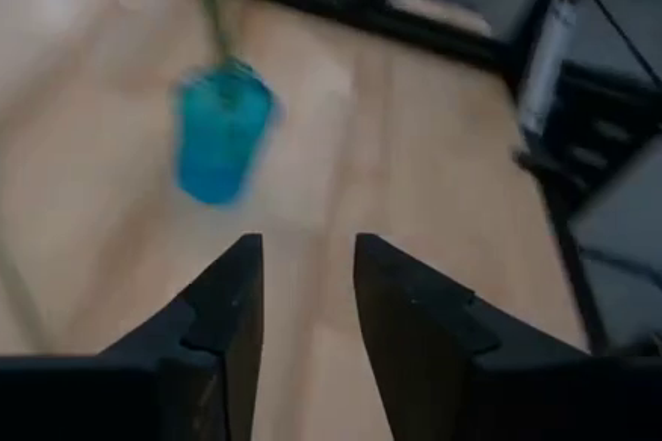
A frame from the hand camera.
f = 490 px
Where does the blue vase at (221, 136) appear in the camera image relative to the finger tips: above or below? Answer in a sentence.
The blue vase at (221, 136) appears above the finger tips in the camera image.
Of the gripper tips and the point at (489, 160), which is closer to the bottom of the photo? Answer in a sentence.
The gripper tips are nearer the bottom of the photo than the point at (489, 160).
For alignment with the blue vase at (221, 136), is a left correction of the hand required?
yes
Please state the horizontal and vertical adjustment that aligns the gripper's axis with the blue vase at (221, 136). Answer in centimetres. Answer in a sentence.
To line the gripper up with the blue vase at (221, 136) in its own frame, it should move 4.1 centimetres left and 3.0 centimetres down.
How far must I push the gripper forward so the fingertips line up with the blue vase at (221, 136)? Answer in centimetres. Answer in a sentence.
In the gripper's forward direction, the gap from the tips to the blue vase at (221, 136) measures 20.8 centimetres.
